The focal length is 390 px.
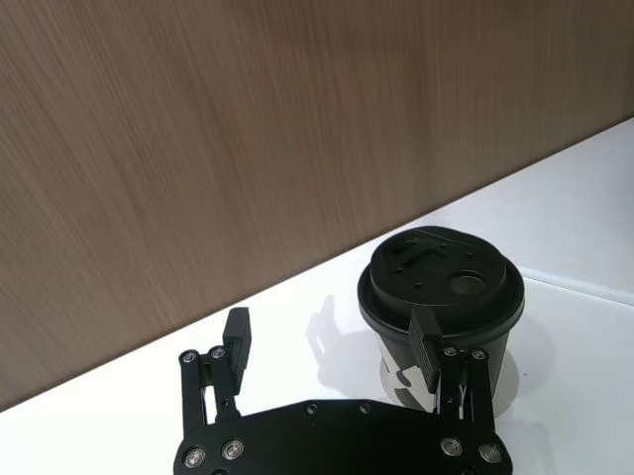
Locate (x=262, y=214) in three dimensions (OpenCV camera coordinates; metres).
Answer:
(-0.053, -0.025, 0.384)

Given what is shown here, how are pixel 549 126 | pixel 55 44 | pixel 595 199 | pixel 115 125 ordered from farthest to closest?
pixel 549 126 > pixel 595 199 > pixel 115 125 > pixel 55 44

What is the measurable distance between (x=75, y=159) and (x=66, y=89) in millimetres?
50

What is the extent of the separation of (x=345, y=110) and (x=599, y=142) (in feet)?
1.463

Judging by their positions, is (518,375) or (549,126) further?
(549,126)

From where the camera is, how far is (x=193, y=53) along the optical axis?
11.80 inches

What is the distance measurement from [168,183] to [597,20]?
1.834 ft

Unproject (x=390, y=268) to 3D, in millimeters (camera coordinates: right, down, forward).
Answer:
(41, 16, 216)

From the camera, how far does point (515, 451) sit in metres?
0.222

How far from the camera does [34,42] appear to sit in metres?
0.253

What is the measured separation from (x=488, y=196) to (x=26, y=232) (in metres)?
0.483

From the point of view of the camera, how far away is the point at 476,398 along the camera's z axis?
0.425 ft

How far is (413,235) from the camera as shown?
9.36 inches

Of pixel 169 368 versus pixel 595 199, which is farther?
pixel 595 199

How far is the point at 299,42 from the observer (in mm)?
334

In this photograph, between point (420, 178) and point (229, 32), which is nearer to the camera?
point (229, 32)

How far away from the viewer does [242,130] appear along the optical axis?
34.1 cm

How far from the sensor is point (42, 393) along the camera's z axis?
1.147 feet

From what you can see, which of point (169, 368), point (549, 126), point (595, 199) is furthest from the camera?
point (549, 126)

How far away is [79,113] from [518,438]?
0.363m

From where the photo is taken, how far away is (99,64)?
10.81 inches

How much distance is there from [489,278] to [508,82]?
14.60 inches

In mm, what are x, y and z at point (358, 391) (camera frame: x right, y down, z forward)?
(31, 114, 291)
